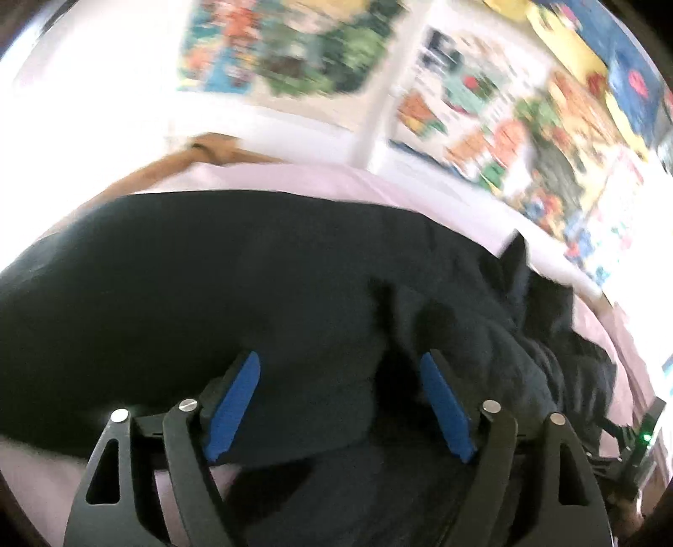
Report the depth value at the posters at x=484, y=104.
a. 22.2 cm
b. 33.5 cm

b

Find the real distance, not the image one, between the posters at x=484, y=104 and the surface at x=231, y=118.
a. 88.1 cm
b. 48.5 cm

b

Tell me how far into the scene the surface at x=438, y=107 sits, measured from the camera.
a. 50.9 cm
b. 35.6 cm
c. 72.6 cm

b

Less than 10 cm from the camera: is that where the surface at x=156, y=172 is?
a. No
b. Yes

a

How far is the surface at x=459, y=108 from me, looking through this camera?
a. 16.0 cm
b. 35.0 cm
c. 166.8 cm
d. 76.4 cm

b

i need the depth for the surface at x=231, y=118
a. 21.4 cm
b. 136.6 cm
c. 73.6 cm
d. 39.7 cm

d

